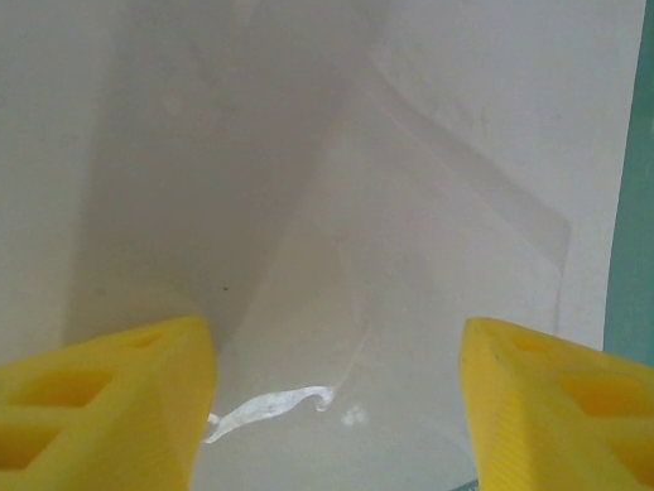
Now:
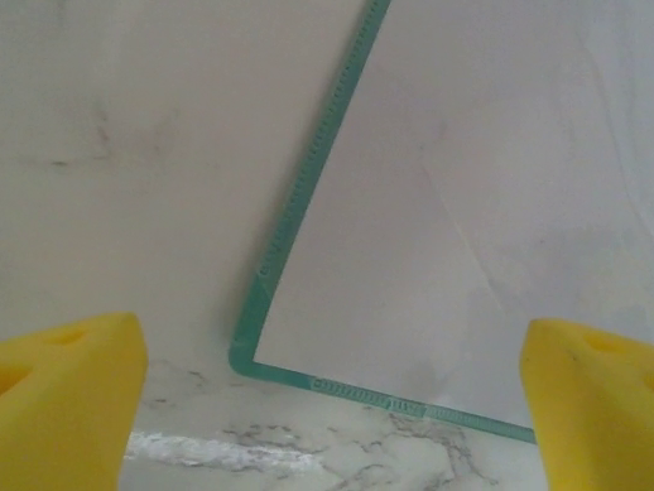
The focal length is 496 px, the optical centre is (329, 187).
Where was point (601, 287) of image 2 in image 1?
[408, 155]
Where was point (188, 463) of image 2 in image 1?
out of view
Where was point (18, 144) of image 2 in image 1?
out of view
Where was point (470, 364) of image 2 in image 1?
hidden
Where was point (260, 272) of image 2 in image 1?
out of view
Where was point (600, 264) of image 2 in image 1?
[393, 114]
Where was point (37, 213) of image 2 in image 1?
out of view
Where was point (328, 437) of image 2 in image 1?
out of view
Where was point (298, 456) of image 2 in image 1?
out of view
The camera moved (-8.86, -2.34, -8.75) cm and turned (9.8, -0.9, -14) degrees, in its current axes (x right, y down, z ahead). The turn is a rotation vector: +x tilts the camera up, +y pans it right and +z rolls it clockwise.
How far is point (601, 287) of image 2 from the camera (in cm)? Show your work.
In image 1: (408, 155)
Lens distortion: small
With the camera's turn undone = (408, 155) rotated by (-9.8, 0.9, 14) degrees = (412, 261)
Parallax in x = 412 - 601 = -189 px
Pixels from centre = 412 - 329 = 83 px
Depth = (focal length * move right - pixels from centre * move ahead) / parallax = (496 * (-8.86) - 83 * (-8.75)) / (-189) = (-4394.56 - (-726.25)) / (-189) = -3668.31 / (-189) = 19.4 cm
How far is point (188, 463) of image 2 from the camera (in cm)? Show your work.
In image 1: out of view, so can't triangulate
Depth by eye ~ 12.4 cm
